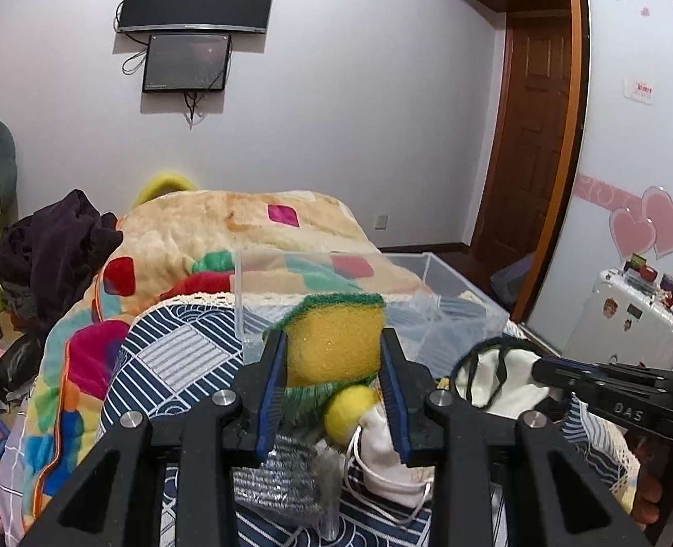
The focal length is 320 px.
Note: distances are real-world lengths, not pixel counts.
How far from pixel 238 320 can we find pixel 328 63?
1604mm

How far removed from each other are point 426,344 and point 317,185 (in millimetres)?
1543

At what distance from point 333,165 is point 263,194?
891 millimetres

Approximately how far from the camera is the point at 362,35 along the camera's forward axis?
1.36 metres

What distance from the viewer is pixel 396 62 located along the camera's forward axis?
1.51 meters

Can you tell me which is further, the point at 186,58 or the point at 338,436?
the point at 186,58

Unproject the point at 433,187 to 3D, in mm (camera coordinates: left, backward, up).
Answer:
(-669, -2061, 586)

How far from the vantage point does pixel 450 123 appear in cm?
186.9

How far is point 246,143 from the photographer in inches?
55.79

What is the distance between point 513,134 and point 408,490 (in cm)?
232.2

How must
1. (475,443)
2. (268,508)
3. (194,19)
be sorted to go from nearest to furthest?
(475,443) < (268,508) < (194,19)

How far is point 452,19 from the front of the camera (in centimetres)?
148.4

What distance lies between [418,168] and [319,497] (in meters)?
2.03

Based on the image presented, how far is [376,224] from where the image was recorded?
2.00 meters

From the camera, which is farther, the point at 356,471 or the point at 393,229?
the point at 393,229

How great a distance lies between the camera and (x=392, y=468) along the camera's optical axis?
0.17m

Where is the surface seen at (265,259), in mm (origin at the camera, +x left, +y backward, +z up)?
(80, -353, 15)

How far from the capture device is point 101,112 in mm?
1010

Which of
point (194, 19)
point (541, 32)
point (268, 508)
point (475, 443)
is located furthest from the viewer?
point (541, 32)

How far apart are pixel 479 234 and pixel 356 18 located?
5.743 ft

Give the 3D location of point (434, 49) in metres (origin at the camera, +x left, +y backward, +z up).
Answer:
(-0.625, -1.555, 1.402)

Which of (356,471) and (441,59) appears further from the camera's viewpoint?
(441,59)

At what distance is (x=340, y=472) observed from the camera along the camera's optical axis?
18.0 centimetres
